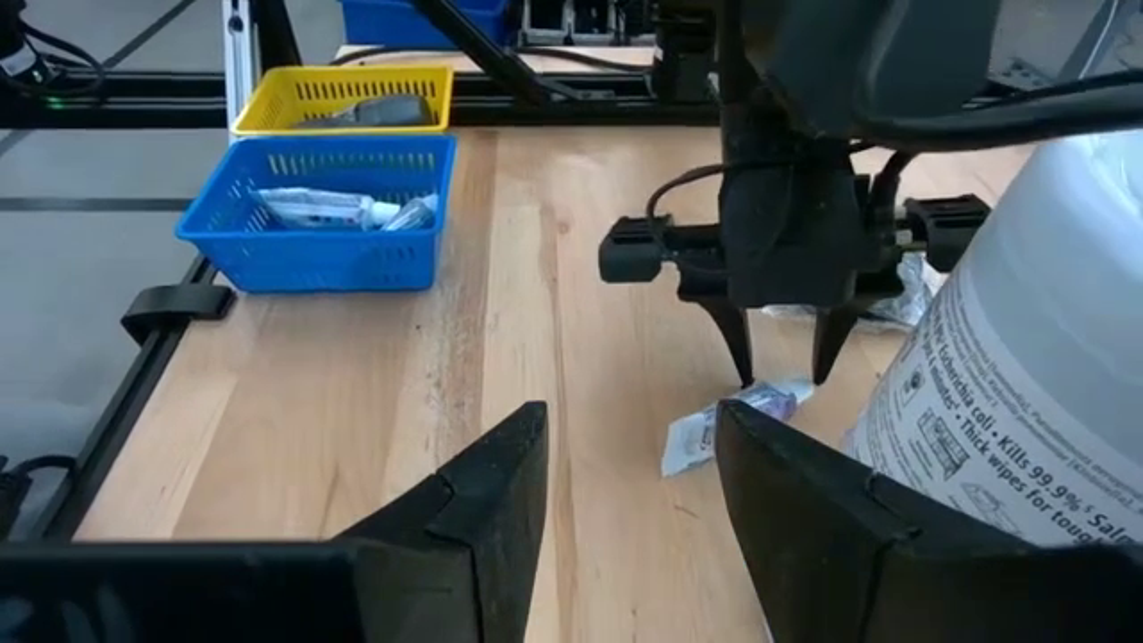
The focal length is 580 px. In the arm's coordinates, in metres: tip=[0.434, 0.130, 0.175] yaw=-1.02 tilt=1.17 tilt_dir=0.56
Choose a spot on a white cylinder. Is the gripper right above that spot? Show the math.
White cylinder: pixel (1002, 420)
Where the gripper would land: below the picture
Error right in the picture ~ 0.075 m
Error up in the picture ~ 0.003 m
Picture right, in the arm's axes = (cos(yaw), sin(yaw)) = (cos(-1.02), sin(-1.02)) = (0.523, -0.852)
Picture up, in the arm's axes = (-sin(yaw), cos(yaw)) = (0.852, 0.523)
Move = error right * picture right + error up * picture up = 0.075 * (0.523, -0.852) + 0.003 * (0.852, 0.523) = (0.042, -0.062) m
Goal = tip + move = (0.434, 0.130) + (0.042, -0.062) = (0.476, 0.068) m
Length of the move = sqrt(0.042**2 + (-0.062)**2) = 0.075 m
Lined up (within 0.02 m)? 0.075 >= 0.02, so no
